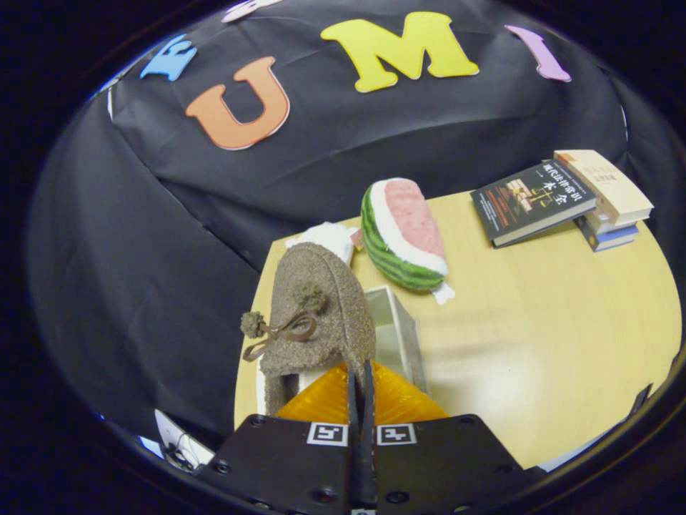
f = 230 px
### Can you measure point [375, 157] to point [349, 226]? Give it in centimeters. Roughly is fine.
25cm

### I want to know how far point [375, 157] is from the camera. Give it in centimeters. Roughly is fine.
62cm

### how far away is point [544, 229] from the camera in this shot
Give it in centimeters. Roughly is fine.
33cm

